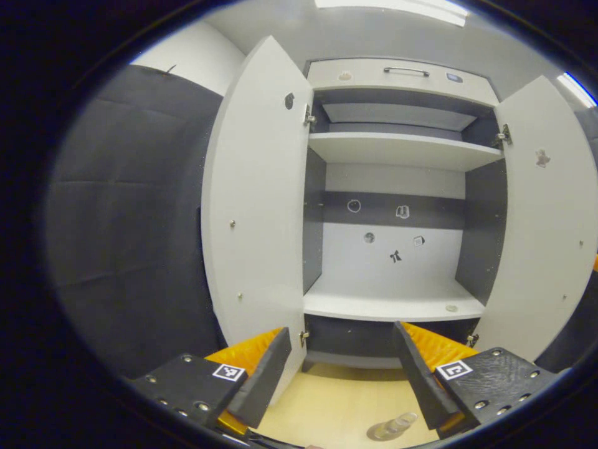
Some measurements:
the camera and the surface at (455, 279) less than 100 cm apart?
Yes

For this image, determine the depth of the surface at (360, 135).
41.6 cm

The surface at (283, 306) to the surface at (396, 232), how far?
47.8 cm

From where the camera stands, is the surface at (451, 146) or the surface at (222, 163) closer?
The surface at (222, 163)

